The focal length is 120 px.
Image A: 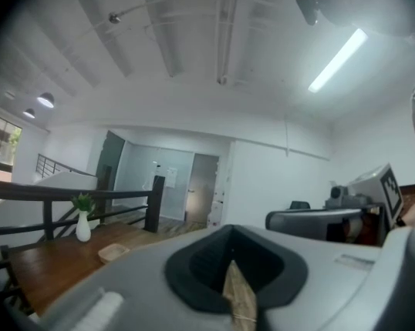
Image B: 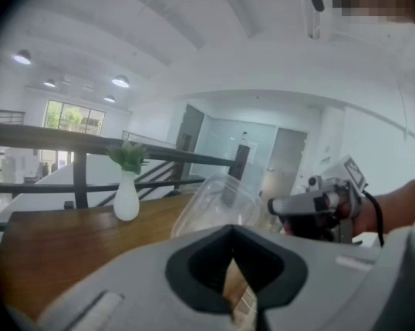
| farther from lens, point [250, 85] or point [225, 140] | Point [225, 140] |
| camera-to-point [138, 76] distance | 423 cm |
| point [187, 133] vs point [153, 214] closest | Point [153, 214] |
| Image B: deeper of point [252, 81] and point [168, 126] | Point [168, 126] |
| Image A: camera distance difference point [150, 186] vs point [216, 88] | 182 cm |
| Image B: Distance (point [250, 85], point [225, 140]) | 272 cm |
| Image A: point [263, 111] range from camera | 226 cm |
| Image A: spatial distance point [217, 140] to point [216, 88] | 221 cm |
